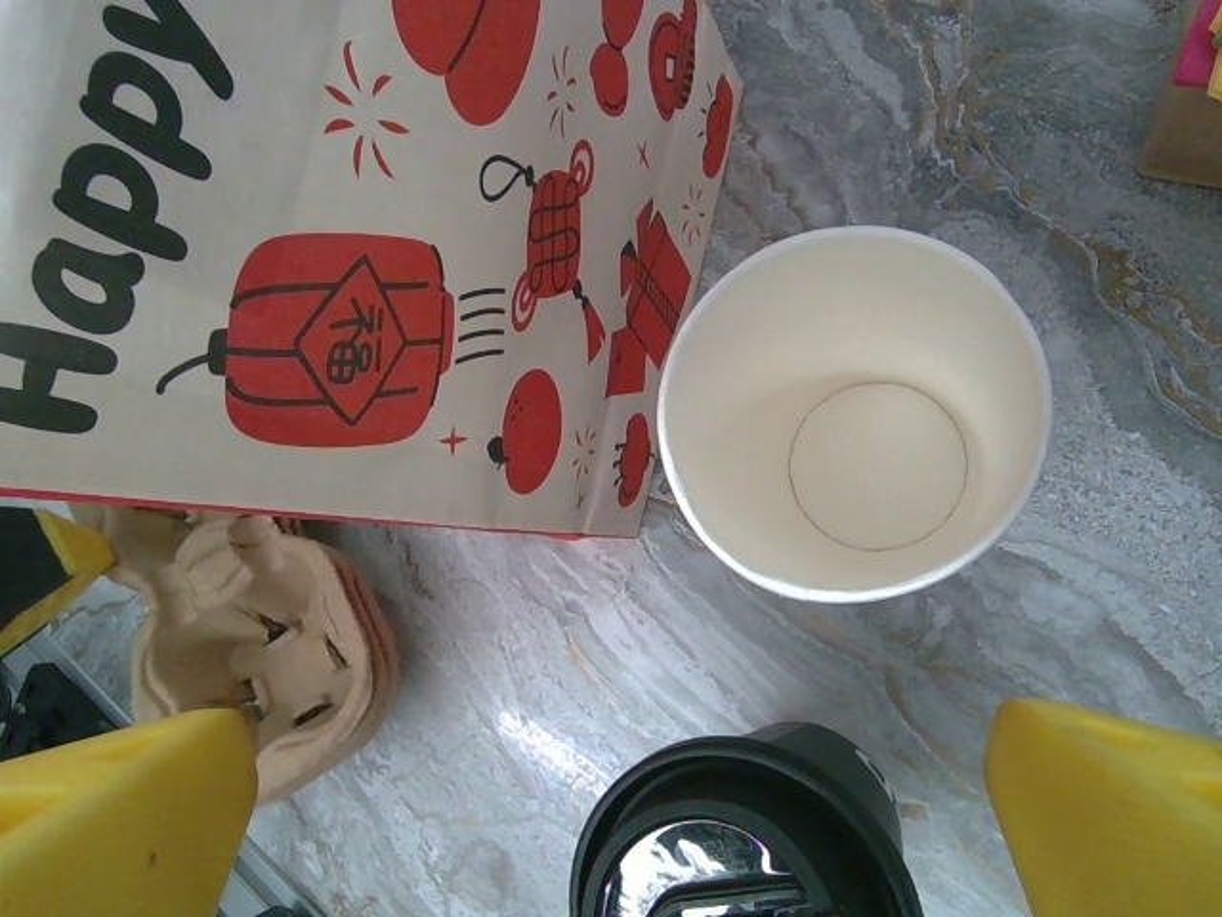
Operator: Moving at the same steady speed straight from the camera, which could the gripper reach first, the lidded cup at (x=745, y=841) or the open cup at (x=854, y=409)?
Robot: The lidded cup.
Operator: Suppose a lens blur is added that grows stronger with distance from the camera. Which of the open cup at (x=854, y=409) or the lidded cup at (x=745, y=841) would be more blurred?
Robot: The open cup.
